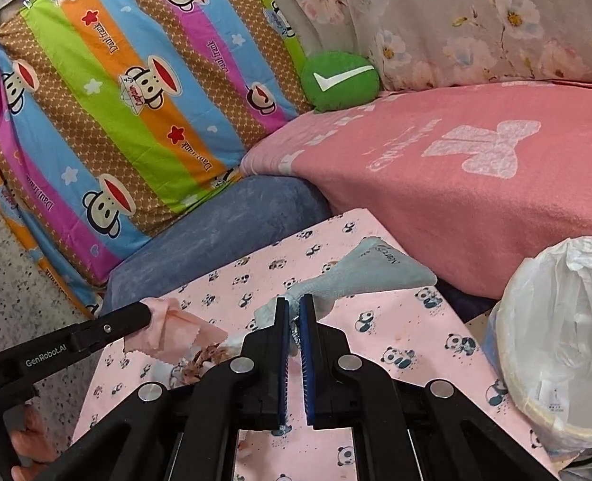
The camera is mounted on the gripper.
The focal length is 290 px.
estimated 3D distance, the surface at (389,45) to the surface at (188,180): 950 millimeters
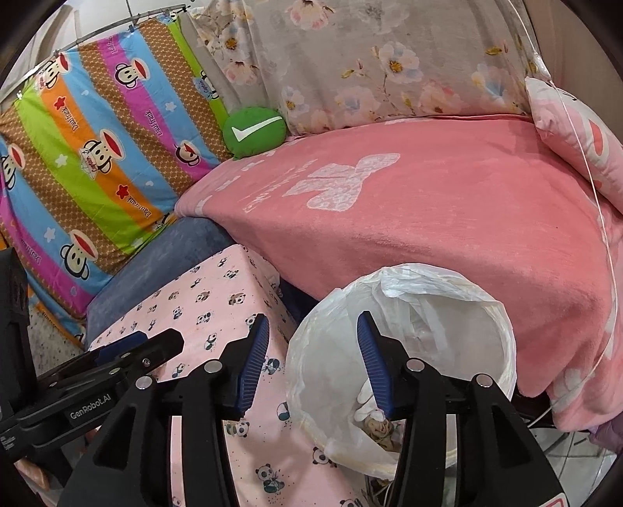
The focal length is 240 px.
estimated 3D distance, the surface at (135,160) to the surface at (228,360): 1156 millimeters
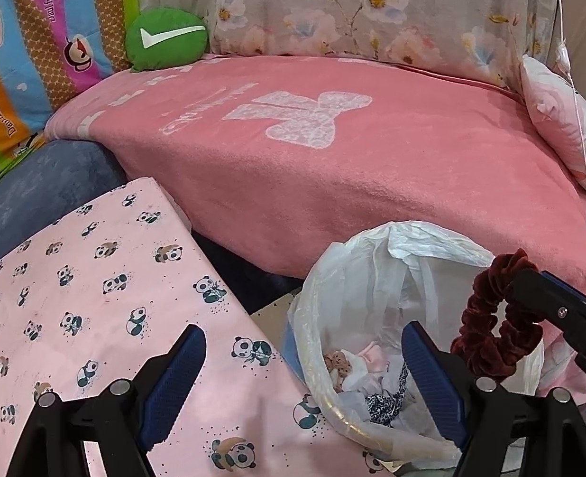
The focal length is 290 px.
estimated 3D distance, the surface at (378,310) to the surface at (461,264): 137 millimeters
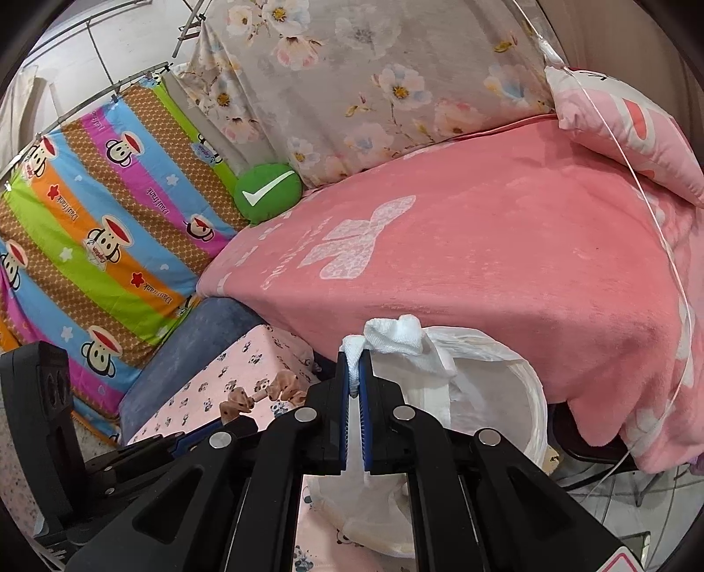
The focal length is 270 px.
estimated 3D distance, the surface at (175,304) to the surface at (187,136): 811 millimeters
